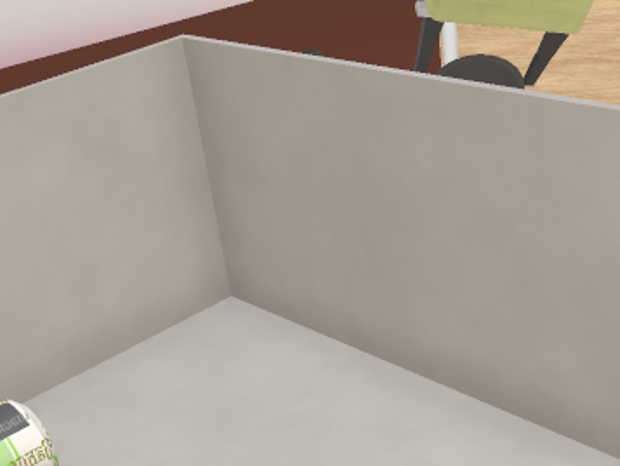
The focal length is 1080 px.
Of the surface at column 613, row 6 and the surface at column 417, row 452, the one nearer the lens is the surface at column 417, row 452.
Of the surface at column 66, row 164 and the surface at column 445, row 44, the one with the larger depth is the surface at column 445, row 44.
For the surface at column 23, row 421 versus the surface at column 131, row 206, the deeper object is the surface at column 131, row 206.
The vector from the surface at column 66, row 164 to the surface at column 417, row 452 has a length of 32.1 centimetres.
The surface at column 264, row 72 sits 75.5 centimetres from the camera.
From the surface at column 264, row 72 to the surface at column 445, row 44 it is 129.0 centimetres.
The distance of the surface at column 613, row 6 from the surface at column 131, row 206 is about 131.3 centimetres.
